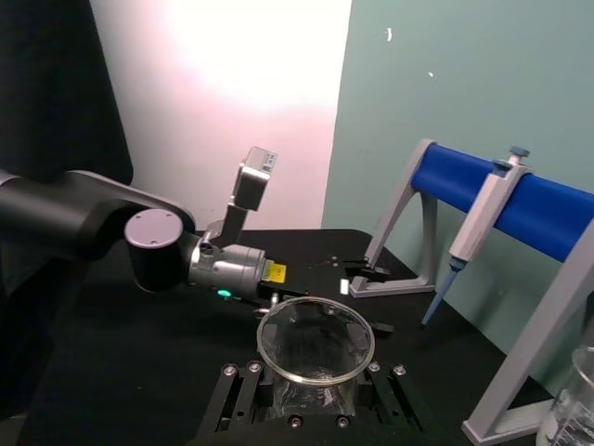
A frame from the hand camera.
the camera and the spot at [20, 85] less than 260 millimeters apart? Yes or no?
no
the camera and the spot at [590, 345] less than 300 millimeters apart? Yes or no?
no
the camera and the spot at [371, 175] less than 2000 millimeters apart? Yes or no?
yes
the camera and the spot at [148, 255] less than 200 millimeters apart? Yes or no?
no
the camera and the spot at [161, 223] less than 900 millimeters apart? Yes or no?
yes
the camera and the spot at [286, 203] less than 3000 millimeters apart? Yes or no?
yes
